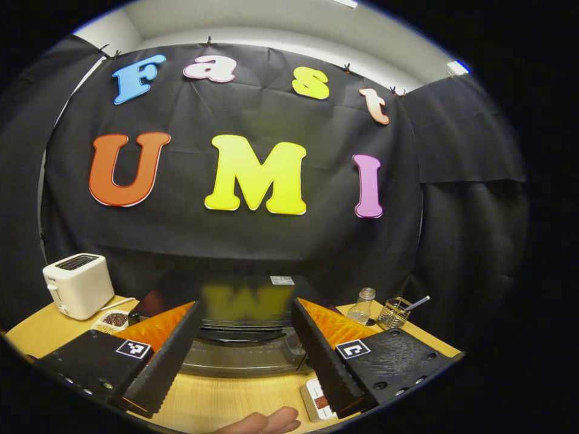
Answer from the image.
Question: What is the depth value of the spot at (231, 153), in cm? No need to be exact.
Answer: around 56 cm

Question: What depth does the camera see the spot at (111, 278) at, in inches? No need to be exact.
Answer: around 15 in

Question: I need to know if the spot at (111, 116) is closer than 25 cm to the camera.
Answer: no

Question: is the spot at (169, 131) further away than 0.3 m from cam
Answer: yes

